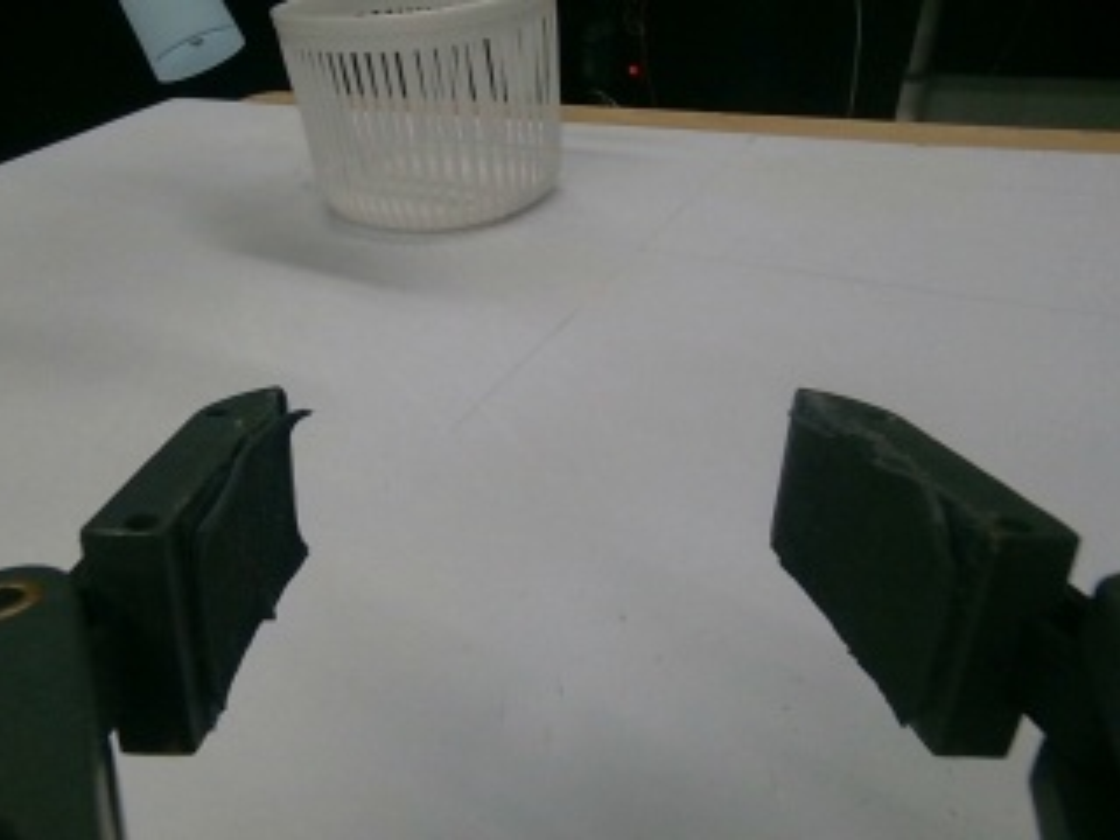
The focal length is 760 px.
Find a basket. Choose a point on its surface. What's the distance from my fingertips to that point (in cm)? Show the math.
Where the fingertips would meet: at (535, 464), depth ≈ 11.2 cm
Basket: at (425, 106), depth ≈ 31.1 cm
Ahead = object depth - fingertip depth = 31.1 - 11.2 = 19.9 cm
Right of the fingertips ≈ -2.9 cm
Down from the fingertips ≈ -13.5 cm
Distance = √(ahead² + right² + down²) = √(19.9² + (-2.9)² + (-13.5)²) = 24.2 cm
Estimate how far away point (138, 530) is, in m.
0.07
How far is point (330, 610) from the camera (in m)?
0.18
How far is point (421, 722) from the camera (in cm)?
15.5
